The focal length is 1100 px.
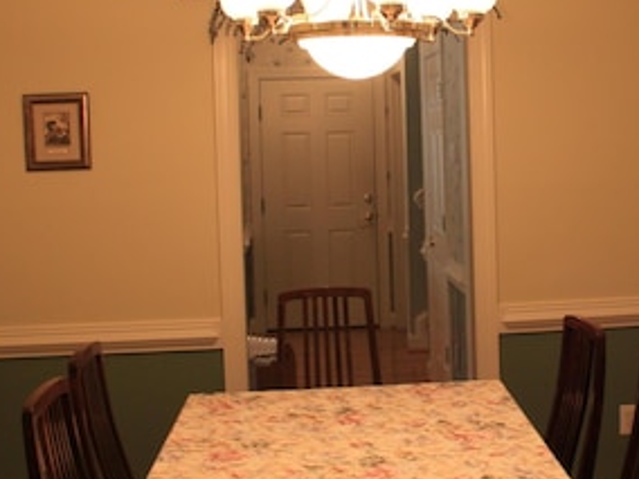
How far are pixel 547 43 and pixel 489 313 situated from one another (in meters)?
1.05

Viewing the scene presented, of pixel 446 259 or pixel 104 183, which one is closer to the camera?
pixel 104 183

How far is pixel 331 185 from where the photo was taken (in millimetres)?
7792

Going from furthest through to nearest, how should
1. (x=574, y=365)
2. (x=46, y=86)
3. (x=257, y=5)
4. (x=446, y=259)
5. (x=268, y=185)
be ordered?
(x=268, y=185) → (x=446, y=259) → (x=46, y=86) → (x=574, y=365) → (x=257, y=5)

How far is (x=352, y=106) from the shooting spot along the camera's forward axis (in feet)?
25.4

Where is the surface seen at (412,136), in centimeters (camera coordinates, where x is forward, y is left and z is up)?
(726, -62, 68)

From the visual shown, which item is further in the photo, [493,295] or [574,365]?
[493,295]

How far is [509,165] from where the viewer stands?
4134 mm

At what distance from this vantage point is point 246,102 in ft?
25.1

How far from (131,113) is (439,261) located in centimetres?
206

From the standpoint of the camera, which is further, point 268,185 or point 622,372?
point 268,185

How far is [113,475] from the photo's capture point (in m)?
2.97

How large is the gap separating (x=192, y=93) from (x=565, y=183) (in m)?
1.44

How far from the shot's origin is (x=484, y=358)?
4.18 m

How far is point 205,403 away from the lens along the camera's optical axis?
3.28m

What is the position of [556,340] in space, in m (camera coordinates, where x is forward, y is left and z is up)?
(4.18, -0.91, -0.39)

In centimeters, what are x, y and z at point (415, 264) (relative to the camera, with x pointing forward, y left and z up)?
(747, -65, -17)

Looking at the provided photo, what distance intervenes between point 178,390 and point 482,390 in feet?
4.55

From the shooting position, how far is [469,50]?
411cm

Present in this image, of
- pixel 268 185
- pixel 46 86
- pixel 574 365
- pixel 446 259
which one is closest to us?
pixel 574 365

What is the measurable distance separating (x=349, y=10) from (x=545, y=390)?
2.14 meters

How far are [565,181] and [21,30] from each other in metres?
2.08

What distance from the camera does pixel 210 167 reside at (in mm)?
4148
